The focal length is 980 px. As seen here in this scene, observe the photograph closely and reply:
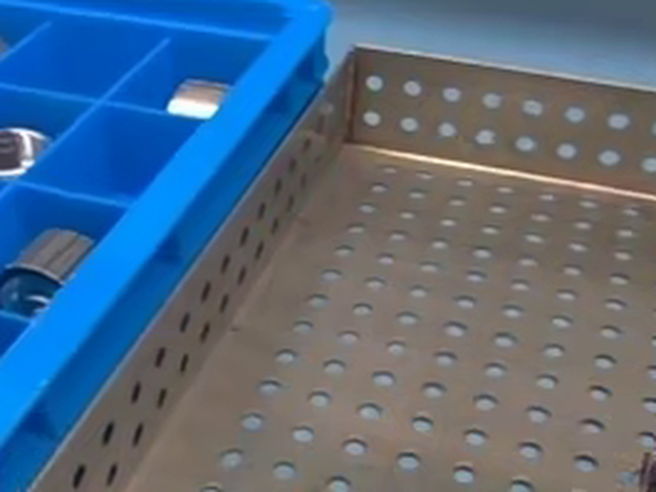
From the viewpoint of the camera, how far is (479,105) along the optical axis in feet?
1.38

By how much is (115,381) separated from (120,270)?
0.03 m

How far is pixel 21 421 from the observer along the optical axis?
210 mm

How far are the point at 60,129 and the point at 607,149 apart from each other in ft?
0.71

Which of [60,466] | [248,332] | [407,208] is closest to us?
[60,466]

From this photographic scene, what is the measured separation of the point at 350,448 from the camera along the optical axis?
29.2 centimetres

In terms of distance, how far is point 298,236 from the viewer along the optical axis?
1.240 feet

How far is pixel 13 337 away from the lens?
0.26m

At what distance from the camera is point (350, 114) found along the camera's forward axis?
0.43 meters

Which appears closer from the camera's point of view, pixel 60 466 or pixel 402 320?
pixel 60 466

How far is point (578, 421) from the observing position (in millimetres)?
306

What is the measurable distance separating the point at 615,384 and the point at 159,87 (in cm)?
20.5

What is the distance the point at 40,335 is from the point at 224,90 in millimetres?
173

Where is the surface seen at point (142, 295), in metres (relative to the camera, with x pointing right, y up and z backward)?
(-0.052, -0.014, -0.269)

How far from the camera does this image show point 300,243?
375 millimetres

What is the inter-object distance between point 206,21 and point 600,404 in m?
0.21

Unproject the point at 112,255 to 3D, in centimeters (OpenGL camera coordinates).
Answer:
(-5.8, -0.3, -26.2)

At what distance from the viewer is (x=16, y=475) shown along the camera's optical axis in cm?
21.3

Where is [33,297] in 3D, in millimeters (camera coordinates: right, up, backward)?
(-88, -15, -287)

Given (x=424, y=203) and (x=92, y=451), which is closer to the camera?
(x=92, y=451)

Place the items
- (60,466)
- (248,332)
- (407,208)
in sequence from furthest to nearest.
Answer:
(407,208) > (248,332) > (60,466)

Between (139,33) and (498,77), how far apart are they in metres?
0.14
